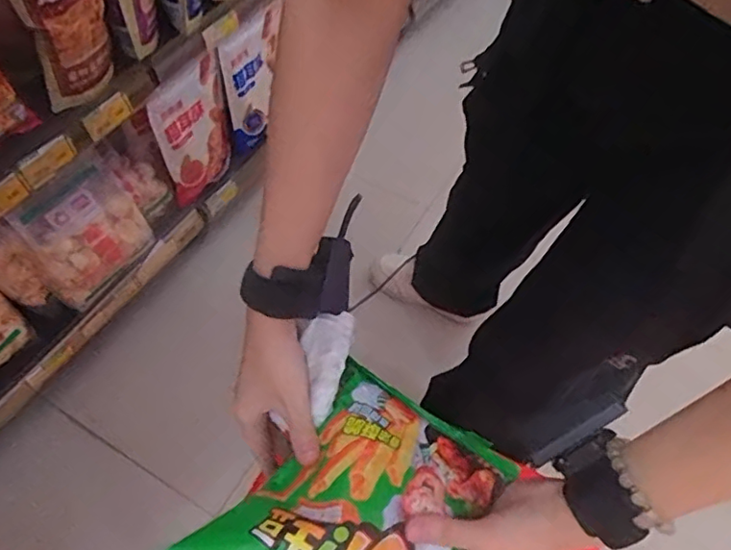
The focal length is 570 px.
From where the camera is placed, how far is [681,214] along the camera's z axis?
40.9 centimetres

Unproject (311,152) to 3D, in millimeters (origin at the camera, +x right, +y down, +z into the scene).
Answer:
(-33, -73, 344)

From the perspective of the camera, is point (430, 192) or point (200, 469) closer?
point (200, 469)

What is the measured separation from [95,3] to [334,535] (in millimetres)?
742

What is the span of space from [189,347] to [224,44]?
0.545 m

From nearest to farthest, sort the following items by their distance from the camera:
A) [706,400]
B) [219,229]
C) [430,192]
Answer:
[706,400] < [219,229] < [430,192]

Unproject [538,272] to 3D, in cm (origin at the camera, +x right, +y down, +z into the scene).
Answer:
(18.0, -0.2, 61.6)

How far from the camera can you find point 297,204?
355 mm

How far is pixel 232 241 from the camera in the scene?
3.772ft

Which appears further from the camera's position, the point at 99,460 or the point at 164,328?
the point at 164,328

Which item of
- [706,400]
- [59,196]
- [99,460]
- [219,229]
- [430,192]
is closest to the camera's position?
[706,400]

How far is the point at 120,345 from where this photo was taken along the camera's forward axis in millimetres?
1006

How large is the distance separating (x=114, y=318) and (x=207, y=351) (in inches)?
6.99

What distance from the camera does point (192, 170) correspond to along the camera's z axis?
3.401ft

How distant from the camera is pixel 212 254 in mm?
1123

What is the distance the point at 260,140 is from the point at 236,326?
1.260ft

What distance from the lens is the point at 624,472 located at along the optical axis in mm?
335

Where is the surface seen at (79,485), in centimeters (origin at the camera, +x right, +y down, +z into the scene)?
(-47.5, 34.8, 90.5)

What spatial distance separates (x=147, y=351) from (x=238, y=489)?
302mm

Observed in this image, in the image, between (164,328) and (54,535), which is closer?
(54,535)

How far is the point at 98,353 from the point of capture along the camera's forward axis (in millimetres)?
986

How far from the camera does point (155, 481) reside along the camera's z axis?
0.937 metres

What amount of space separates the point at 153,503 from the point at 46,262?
16.85 inches
